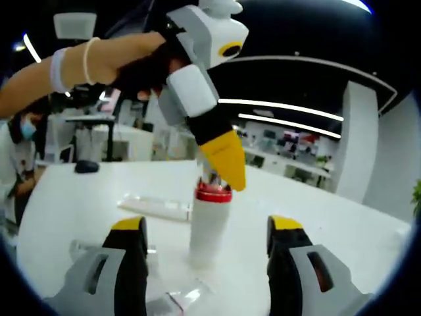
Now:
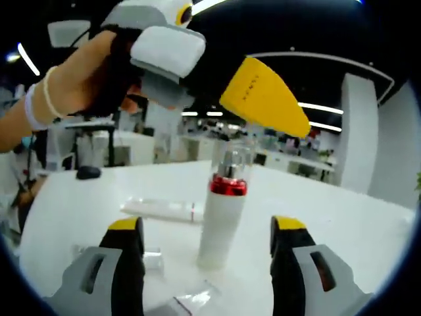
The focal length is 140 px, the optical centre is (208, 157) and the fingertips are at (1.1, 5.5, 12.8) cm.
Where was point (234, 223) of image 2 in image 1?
[221, 227]
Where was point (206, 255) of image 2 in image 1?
[195, 254]
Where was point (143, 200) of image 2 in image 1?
[140, 198]
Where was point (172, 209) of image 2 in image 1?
[169, 208]
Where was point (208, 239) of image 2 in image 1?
[197, 240]
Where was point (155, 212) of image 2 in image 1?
[152, 211]
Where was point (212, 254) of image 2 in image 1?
[201, 254]
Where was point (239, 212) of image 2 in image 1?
[226, 217]
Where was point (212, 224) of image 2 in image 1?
[200, 227]
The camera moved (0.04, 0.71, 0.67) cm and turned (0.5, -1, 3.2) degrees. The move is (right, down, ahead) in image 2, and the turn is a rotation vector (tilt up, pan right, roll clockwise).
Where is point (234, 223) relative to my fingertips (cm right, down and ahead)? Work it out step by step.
Same point in image 1: (221, 227)
Lens distortion: small
With the camera's turn undone = (221, 227) rotated by (-0.5, 1, -3.2) degrees = (227, 228)
Disparity in x = 227 − 234 = -7 px, too small to triangulate
Depth ≈ 13.5 cm
Right of the camera ≈ 2.8 cm
Down from the camera ≈ 7.0 cm
Offset = (right, down, depth) − fingertips = (2.8, 7.0, 13.5) − (1.1, 5.5, 12.8) = (1.7, 1.5, 0.7) cm
Between the fingers? maybe
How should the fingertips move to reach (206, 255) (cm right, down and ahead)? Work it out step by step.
Same point in image 1: (195, 254)
Lens distortion: too large to triangulate
Depth ≈ 14.6 cm
Right of the camera ≈ -0.2 cm
Down from the camera ≈ 12.3 cm
Offset = (right, down, depth) − fingertips = (-0.2, 12.3, 14.6) − (1.1, 5.5, 12.8) = (-1.3, 6.8, 1.8) cm
Between the fingers? no
